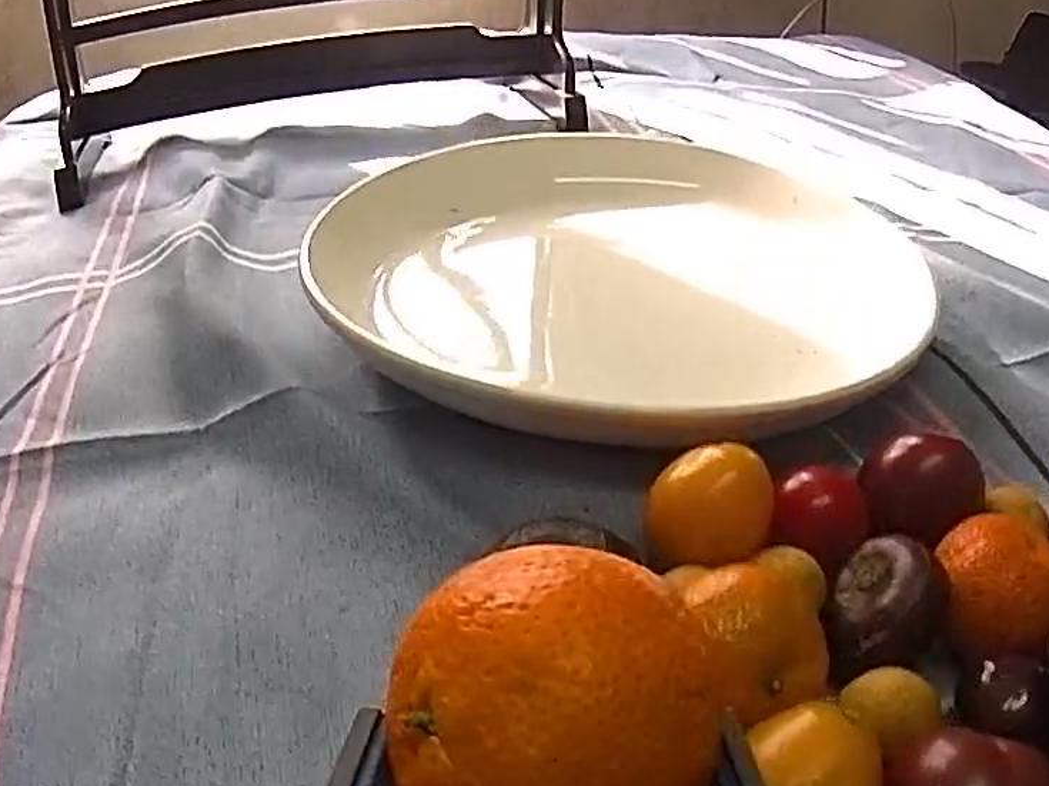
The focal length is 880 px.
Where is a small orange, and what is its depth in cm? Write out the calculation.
Pixel: (714, 492)
Edge pixels: (646, 506), (773, 503)
Apparent size = √((773 - 646)² + (506 - 503)²) = 127 px
Physical size ≈ 3.4 cm
Depth = focal length × physical size / apparent size = 880 × 3.4 / 127 = 23.6 cm
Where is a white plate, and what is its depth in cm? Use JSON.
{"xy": [571, 287], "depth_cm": 36.3}
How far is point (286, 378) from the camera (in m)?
0.29
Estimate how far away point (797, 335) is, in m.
0.34
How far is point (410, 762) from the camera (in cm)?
10.0
